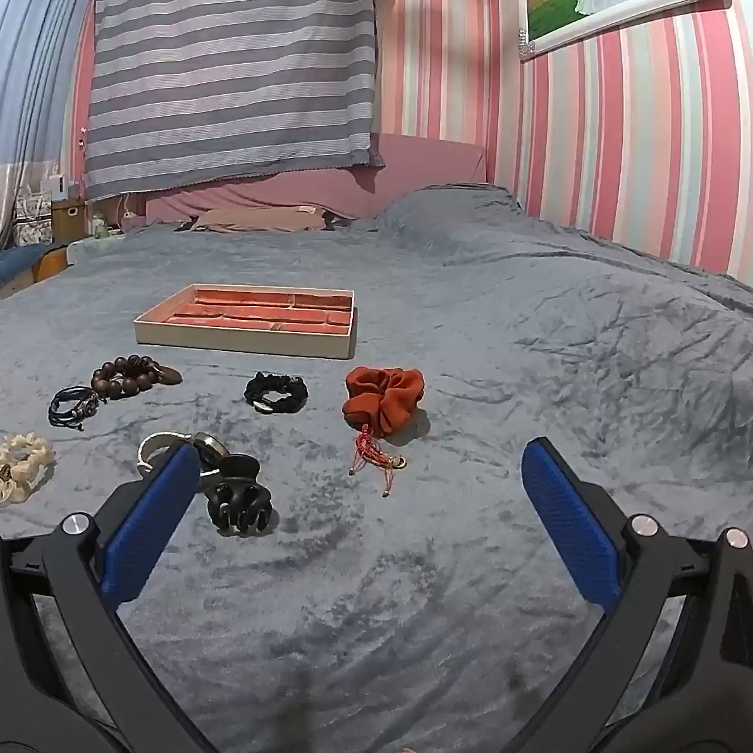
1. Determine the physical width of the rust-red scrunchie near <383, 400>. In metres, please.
Around 0.07 metres across.
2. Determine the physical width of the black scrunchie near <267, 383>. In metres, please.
Around 0.07 metres across.
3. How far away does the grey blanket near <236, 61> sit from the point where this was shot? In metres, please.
Approximately 1.71 metres.
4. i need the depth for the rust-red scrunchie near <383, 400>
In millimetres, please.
Roughly 362 millimetres from the viewpoint.
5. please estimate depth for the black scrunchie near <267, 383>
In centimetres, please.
Approximately 43 centimetres.
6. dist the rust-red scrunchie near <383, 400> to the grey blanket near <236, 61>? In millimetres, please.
roughly 2179 millimetres
